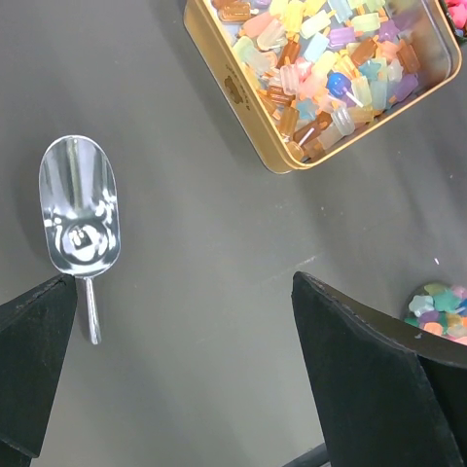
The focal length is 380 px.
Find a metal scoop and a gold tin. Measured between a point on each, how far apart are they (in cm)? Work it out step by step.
Metal scoop: pixel (76, 179), depth ≈ 28.6 cm
Gold tin: pixel (435, 46), depth ≈ 34.2 cm
Gap across the image ≈ 33.7 cm
Depth gap = 34.2 - 28.6 = 5.6 cm
Straight-line distance = √(gap across the image² + depth gap²) = √(33.7² + 5.6²) = 34.2 cm
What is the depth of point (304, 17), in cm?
35.3
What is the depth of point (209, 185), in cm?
35.8
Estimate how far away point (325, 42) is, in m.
0.356
